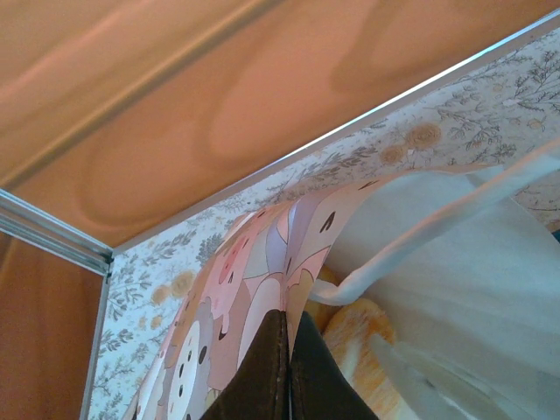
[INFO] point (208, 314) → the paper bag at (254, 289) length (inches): 2.0
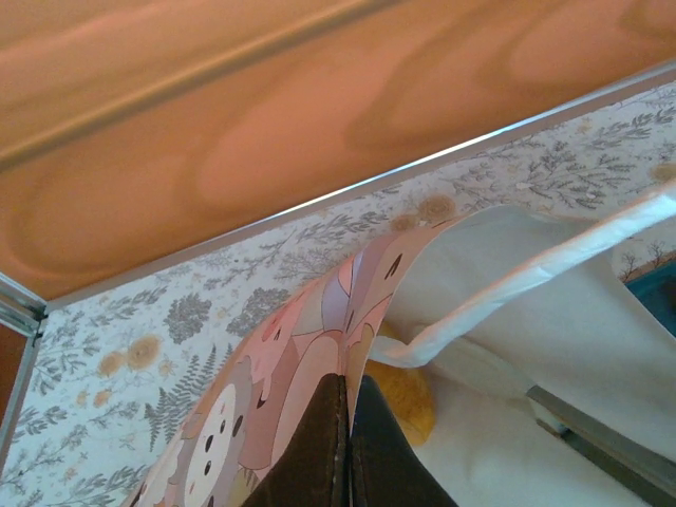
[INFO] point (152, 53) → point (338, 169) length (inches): 9.3
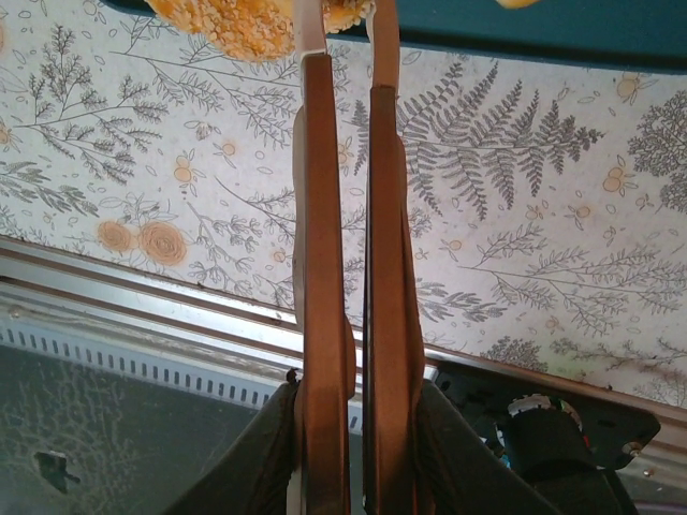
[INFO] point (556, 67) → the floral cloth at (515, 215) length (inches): 3.7
